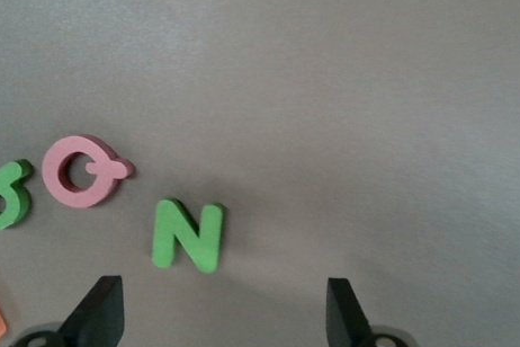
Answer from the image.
> In a vertically flipped version of this photo, is the pink letter at x=108, y=168 on the right or left?
left
> Is the small green foam letter at x=173, y=223 closer to the image's left edge than to its right edge?
yes
